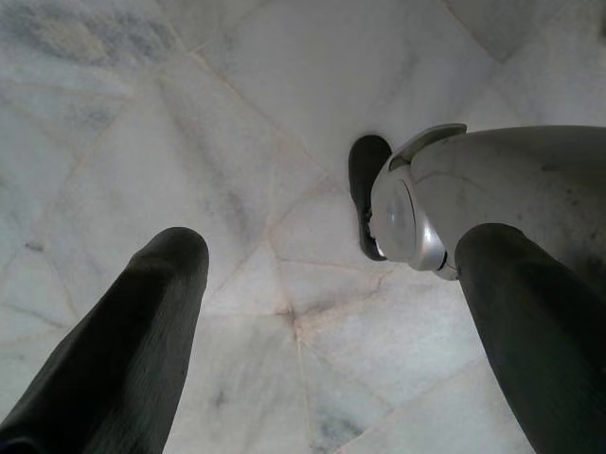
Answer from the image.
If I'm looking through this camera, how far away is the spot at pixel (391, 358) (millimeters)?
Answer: 630 millimeters.
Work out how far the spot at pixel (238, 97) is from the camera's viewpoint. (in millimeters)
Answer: I'd say 562 millimeters.
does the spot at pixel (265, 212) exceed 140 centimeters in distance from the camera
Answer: No
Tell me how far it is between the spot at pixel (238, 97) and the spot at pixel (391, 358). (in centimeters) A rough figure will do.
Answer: About 47 centimeters apart.
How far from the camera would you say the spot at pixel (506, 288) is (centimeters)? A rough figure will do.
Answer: Looks like 8 centimeters.
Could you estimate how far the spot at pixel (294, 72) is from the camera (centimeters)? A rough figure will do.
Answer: I'd estimate 55 centimeters.
